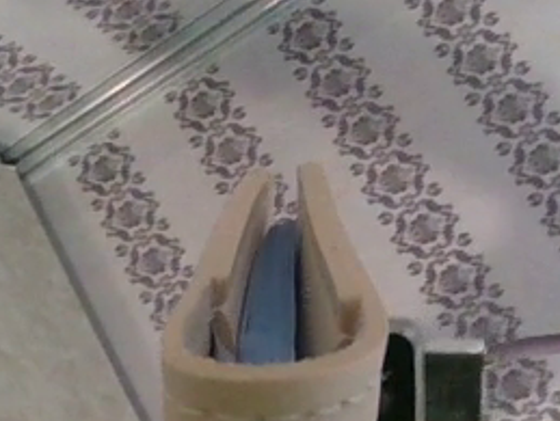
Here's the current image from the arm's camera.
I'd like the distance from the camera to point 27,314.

29.6in

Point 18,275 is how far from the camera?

30.5in

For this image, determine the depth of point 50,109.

36.8in

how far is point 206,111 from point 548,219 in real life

14.8in

